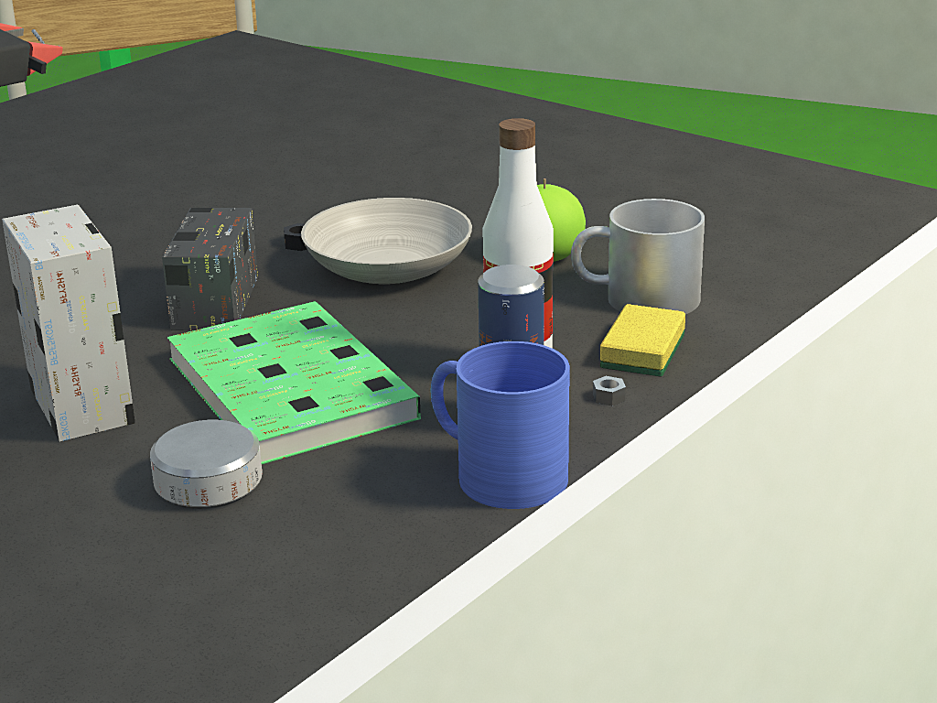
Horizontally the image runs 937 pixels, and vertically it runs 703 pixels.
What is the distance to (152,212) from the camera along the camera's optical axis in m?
1.739

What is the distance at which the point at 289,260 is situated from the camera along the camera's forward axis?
5.295ft

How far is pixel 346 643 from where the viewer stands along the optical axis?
1.045 meters

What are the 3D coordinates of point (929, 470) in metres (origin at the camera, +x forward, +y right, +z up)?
(1.092, 0.325, -0.083)

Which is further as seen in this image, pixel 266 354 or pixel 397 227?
pixel 397 227

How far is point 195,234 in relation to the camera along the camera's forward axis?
4.860 ft

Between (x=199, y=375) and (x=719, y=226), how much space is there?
0.622 meters

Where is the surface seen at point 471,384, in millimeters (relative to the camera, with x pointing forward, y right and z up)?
(1155, 2, -25)

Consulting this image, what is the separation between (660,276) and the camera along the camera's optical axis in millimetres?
1454

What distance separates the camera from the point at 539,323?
124.9 centimetres

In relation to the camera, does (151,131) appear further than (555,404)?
Yes

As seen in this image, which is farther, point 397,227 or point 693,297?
point 397,227

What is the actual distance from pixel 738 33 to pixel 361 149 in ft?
8.093

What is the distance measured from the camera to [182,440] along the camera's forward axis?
121.9 cm

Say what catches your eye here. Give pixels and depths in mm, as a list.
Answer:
- box (210,267): 1439 mm
- nut (608,390): 1323 mm

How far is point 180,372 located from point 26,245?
8.13 inches

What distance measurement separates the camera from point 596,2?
4.270 m

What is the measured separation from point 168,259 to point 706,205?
2.034 feet
